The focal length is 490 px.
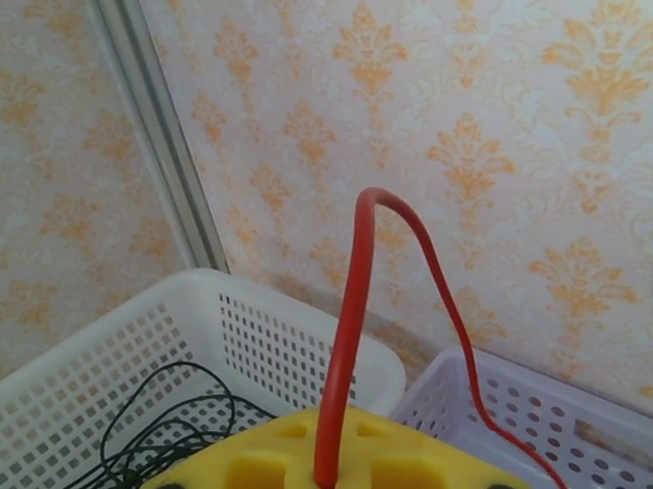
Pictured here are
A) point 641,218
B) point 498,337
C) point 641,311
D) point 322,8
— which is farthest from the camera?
point 498,337

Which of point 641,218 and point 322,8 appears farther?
point 322,8

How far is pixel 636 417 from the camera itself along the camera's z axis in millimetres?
282

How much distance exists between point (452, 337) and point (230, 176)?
0.899 feet

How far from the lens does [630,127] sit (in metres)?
0.221

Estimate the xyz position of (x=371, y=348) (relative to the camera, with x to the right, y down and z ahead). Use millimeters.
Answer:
(31, 72, 339)

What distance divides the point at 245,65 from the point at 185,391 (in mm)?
299

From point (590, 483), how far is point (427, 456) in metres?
0.317

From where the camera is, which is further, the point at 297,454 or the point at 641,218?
the point at 641,218

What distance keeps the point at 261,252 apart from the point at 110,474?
0.253 meters

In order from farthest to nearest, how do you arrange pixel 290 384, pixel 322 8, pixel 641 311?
1. pixel 290 384
2. pixel 322 8
3. pixel 641 311

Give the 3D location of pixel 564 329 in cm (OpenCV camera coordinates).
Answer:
(14.7, 5.3, 30.1)

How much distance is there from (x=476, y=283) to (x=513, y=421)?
10.2cm

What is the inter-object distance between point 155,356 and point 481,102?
13.82 inches

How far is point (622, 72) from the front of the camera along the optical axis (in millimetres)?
213

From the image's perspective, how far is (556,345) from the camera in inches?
12.24

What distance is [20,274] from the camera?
48.5cm

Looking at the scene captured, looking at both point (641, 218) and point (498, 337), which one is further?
point (498, 337)

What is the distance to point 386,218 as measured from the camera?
1.212 ft

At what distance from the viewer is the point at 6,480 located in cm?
37.3

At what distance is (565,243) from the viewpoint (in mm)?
273

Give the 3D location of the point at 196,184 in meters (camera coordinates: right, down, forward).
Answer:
(-0.146, -0.068, 0.558)

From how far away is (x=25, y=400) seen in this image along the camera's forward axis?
38.1cm
